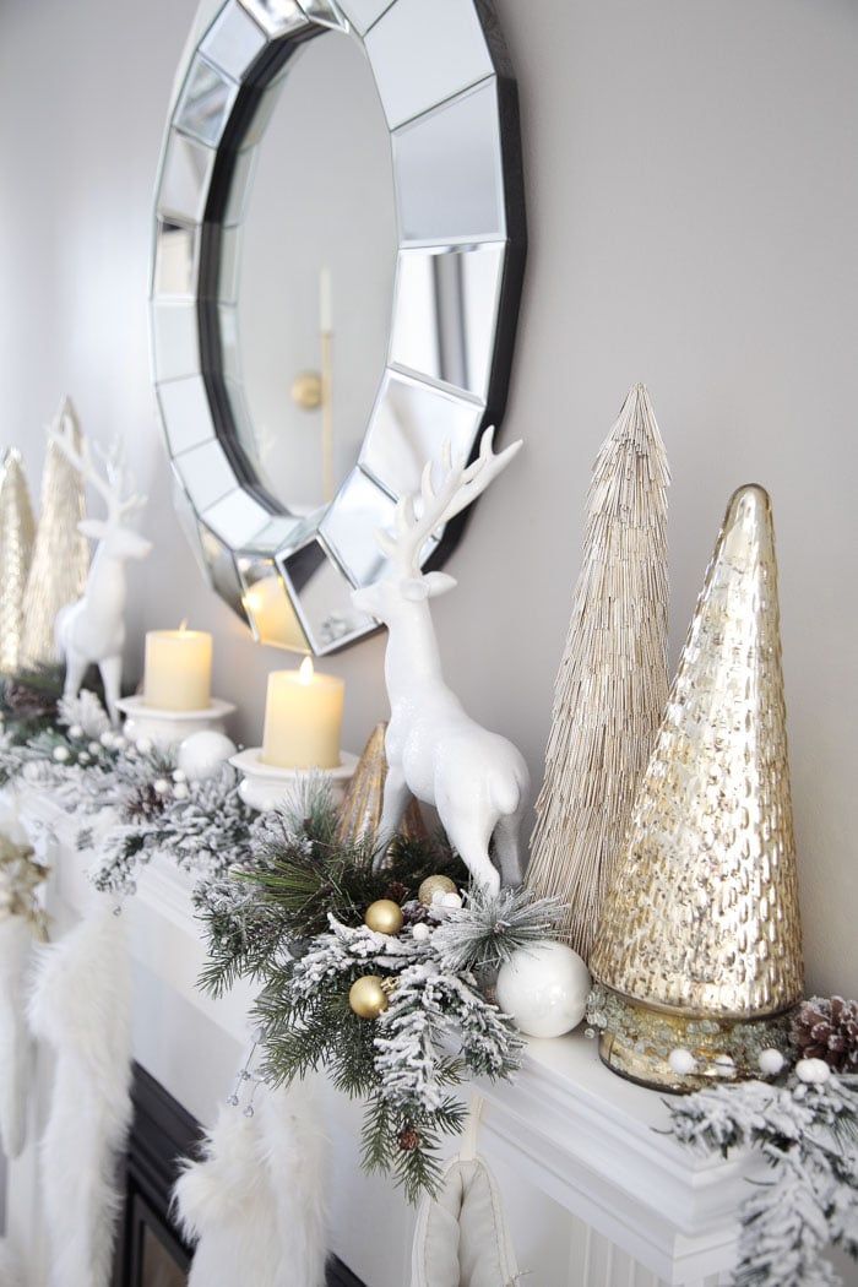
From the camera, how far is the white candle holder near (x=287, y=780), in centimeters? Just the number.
152.0
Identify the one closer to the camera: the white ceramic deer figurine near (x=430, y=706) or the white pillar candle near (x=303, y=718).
white ceramic deer figurine
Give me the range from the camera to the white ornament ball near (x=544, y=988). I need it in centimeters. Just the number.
112.9
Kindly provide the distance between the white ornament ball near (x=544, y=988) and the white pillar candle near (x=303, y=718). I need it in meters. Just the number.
0.486
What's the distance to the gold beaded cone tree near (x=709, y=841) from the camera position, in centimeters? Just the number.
107.7
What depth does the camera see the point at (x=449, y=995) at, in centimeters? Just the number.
112.7
